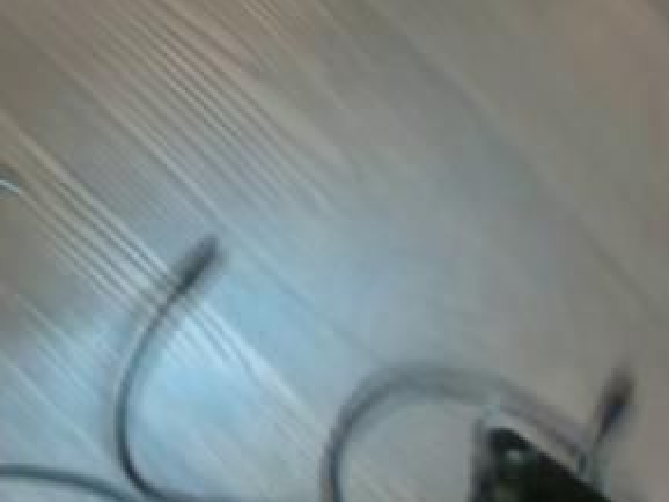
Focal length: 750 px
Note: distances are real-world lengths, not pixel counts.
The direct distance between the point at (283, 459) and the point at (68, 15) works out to 28.1 cm.
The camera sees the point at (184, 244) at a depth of 42.2 cm.
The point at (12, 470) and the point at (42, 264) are 10.9 cm apart.
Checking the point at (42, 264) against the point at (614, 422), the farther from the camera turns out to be the point at (614, 422).
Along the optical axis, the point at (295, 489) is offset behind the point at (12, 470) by 6.0 cm.
